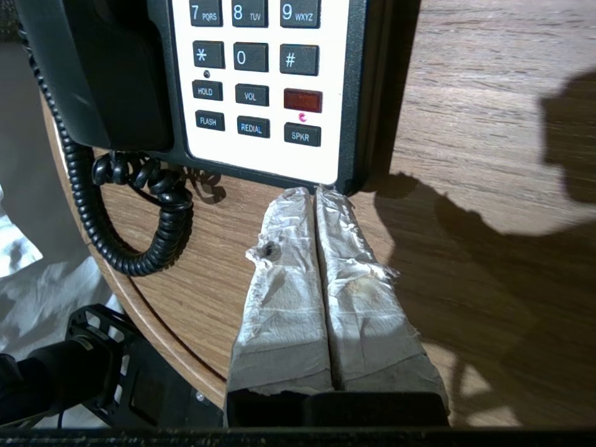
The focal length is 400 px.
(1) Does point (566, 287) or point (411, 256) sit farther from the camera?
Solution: point (411, 256)
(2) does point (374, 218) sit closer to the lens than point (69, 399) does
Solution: Yep.
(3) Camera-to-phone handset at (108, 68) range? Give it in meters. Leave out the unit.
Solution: 0.155
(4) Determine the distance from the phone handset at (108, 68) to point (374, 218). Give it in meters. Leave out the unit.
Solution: 0.128
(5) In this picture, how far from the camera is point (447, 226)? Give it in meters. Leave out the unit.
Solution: 0.168
